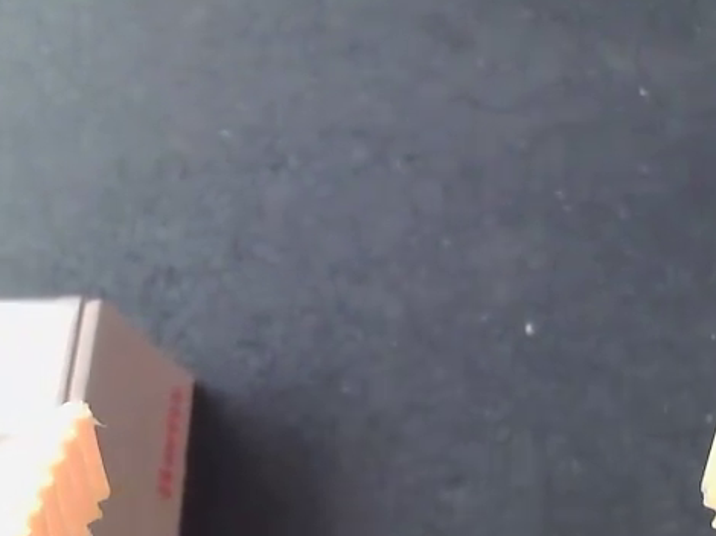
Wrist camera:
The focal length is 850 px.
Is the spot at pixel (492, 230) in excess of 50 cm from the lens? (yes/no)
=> No.
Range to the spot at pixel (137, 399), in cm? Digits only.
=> 29.7
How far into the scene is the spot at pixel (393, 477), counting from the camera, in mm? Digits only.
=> 310
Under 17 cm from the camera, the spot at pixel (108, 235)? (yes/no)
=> No.
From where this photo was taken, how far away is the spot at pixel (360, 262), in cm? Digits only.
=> 35.2
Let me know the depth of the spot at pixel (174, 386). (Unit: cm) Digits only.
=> 32.8
